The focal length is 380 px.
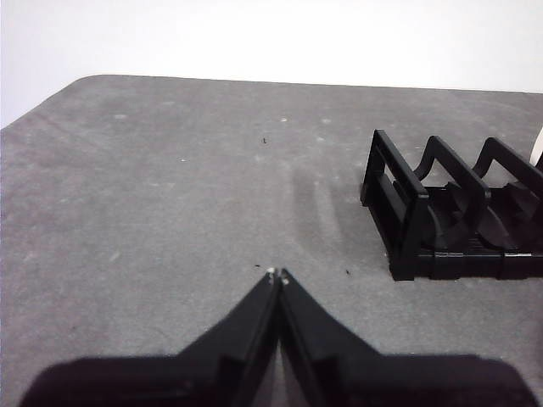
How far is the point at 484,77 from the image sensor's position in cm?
75.9

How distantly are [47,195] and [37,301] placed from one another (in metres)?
0.14

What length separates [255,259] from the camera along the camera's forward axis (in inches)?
12.48

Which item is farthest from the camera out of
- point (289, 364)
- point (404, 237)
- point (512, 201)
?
point (512, 201)

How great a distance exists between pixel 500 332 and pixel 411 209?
104mm

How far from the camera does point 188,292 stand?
0.28 metres

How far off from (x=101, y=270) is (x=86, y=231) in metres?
0.06

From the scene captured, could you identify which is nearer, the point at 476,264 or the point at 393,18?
the point at 476,264

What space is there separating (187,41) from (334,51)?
0.27 metres

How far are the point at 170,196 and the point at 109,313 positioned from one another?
14.9cm

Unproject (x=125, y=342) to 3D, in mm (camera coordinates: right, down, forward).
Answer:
(-97, 88, 245)

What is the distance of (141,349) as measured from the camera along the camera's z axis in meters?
0.24

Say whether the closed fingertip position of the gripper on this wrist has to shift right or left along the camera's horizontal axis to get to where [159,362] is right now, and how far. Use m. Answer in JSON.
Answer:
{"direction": "left", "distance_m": 0.017}

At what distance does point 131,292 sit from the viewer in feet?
0.92

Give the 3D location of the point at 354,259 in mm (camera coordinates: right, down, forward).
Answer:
(64, 47, 325)

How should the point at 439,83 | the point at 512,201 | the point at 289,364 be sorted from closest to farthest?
the point at 289,364 → the point at 512,201 → the point at 439,83

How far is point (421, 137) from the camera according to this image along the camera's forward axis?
0.55 m

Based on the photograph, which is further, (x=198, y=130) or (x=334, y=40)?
(x=334, y=40)

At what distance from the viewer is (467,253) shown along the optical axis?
1.005ft

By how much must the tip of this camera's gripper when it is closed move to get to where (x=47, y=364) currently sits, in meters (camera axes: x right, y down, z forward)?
(-0.137, 0.069, 0.097)

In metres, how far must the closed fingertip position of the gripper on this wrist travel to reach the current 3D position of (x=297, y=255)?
0.19

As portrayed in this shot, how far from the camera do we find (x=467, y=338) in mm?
263

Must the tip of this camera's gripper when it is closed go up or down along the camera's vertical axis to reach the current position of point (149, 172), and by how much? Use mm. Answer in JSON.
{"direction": "up", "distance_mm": 62}

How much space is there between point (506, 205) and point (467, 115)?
0.30 m

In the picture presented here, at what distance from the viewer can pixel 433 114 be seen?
2.086 ft

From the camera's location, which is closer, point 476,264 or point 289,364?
point 289,364

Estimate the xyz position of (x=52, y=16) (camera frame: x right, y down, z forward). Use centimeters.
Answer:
(-39.3, -32.8, 67.2)
